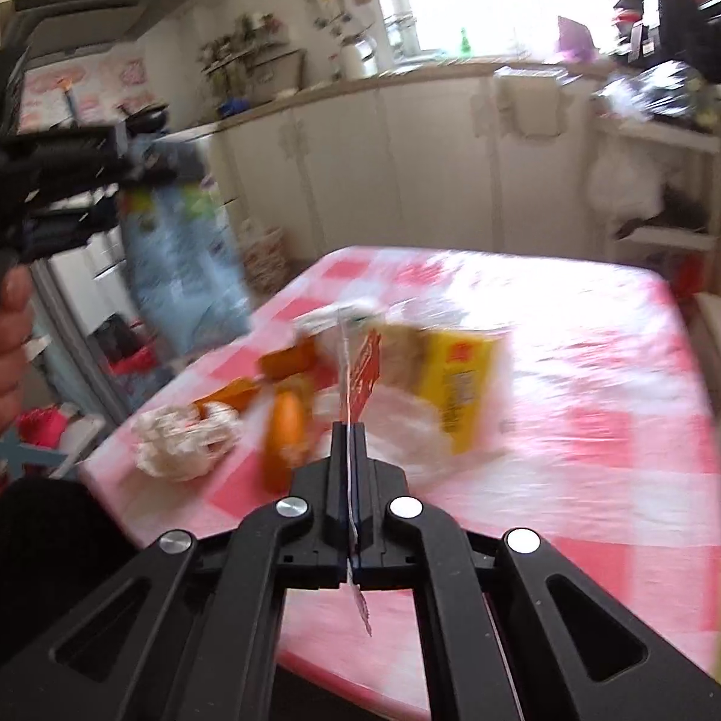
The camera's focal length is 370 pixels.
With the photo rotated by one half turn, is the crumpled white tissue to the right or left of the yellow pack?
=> right
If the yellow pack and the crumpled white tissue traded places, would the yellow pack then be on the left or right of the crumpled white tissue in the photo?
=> left
